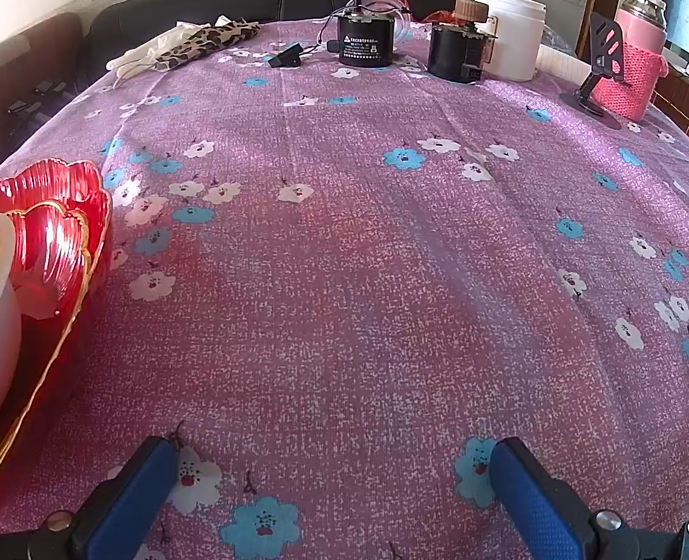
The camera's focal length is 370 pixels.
Give a pixel on a red scalloped plate, and its distance along the optical axis in inches.
Answer: (57, 238), 6 inches
What is the distance between the purple flowered tablecloth located at (366, 287) and the surface at (653, 377), measured point to point, in inches? No need to be exact. Answer in a sentence.
Answer: Going straight from the purple flowered tablecloth located at (366, 287) to the surface at (653, 377) covers 6 inches.
Give a pixel on a leopard-print cloth, and its distance along the optical axis in inches.
Answer: (208, 42), 16 inches
